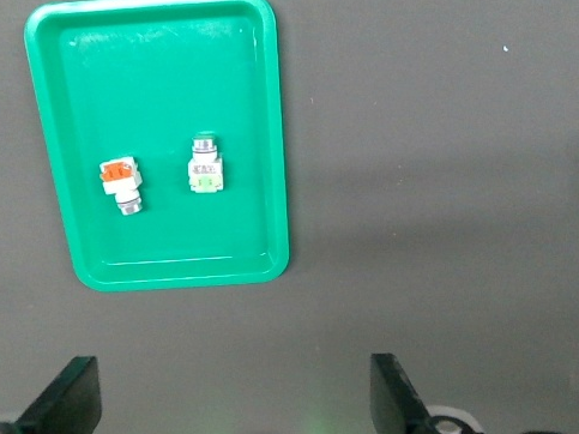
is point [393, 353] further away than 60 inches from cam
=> No.
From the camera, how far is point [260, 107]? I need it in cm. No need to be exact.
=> Its depth is about 52 centimetres.
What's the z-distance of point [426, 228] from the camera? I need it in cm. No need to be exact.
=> The depth is 59 centimetres.
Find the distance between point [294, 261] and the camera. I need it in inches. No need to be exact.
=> Depth: 24 inches.
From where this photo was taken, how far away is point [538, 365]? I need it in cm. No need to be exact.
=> It's 67 centimetres away.
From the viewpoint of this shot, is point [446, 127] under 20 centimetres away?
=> No.
